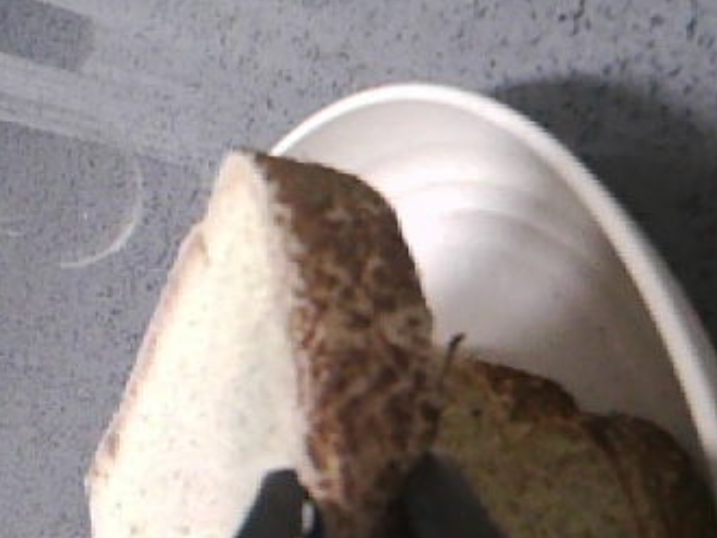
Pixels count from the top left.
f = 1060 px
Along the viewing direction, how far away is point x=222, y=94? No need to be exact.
35 centimeters
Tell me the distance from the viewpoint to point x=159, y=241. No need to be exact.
38 centimeters
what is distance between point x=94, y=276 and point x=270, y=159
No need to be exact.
32 centimeters
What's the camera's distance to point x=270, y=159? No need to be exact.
13 centimeters
